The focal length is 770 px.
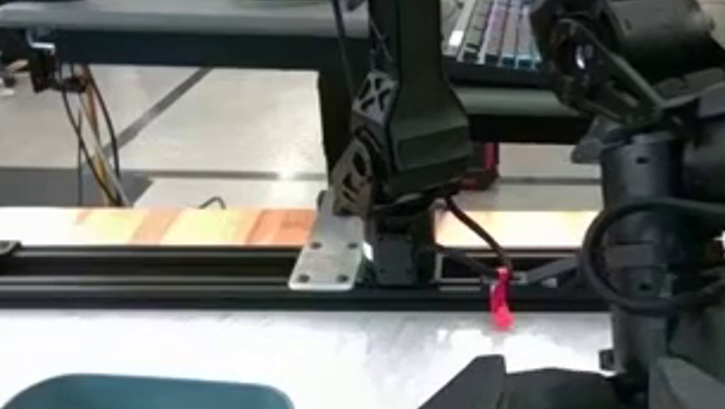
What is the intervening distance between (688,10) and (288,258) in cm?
39.7

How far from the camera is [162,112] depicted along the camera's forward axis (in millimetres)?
3538

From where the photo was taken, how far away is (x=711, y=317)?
0.292m

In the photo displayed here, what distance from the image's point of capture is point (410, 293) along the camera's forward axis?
1.921 ft

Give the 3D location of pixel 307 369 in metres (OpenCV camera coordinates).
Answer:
(-0.035, 0.112, 0.532)

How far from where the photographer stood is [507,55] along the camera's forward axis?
884 millimetres

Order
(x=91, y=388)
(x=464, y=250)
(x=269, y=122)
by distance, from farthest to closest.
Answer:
(x=269, y=122), (x=464, y=250), (x=91, y=388)

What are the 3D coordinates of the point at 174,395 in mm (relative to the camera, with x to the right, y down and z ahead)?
(-100, 105, 440)

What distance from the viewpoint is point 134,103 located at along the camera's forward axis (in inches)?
143.69

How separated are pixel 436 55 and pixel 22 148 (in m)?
3.032

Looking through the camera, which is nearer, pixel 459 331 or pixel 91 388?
pixel 91 388

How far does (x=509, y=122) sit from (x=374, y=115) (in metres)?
0.343

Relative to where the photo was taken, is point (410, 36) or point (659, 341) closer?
point (659, 341)

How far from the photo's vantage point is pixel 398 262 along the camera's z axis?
584mm

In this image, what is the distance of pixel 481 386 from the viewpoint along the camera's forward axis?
0.092 meters

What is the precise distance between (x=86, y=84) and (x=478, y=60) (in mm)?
518

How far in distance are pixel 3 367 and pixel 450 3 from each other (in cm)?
79.2

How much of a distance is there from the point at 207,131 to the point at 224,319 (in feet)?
9.226

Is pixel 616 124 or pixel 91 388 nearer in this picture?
pixel 616 124

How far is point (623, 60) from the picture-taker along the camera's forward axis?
0.313 meters

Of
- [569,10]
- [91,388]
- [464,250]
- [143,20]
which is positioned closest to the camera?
[569,10]

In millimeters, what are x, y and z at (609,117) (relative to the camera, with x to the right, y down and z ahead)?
(108, -39, 328)

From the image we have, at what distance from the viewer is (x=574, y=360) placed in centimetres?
51.3
